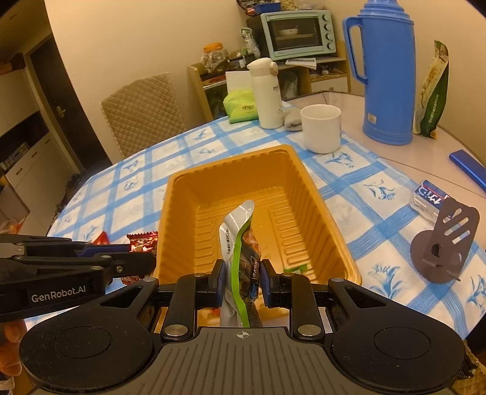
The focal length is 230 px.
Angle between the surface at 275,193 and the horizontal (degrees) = 3
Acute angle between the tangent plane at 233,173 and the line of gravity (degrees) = 16
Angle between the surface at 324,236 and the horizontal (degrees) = 74
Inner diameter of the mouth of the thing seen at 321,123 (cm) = 7
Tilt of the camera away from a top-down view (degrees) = 50
